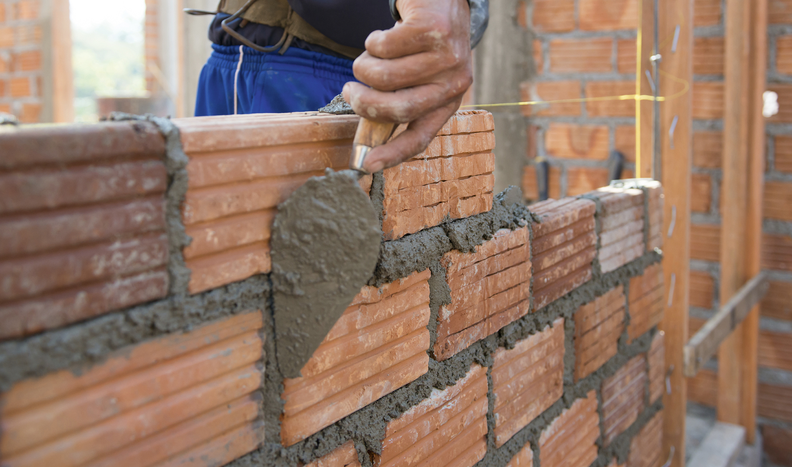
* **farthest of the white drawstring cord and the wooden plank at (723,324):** the wooden plank
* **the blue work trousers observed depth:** 4.5 ft
